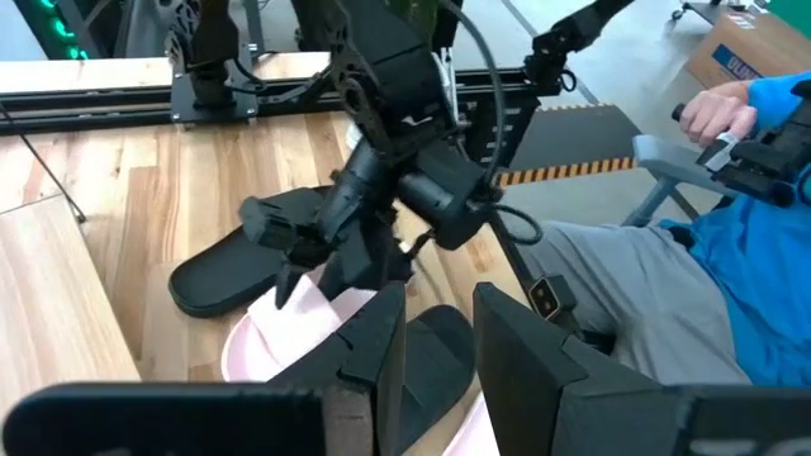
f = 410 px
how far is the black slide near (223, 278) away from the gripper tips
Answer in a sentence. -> The distance from the fingertips to the black slide near (223, 278) is 41.7 cm.
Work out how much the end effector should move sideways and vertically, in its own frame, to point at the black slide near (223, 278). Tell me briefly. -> It's 22.0 cm to the left and 15.2 cm down.
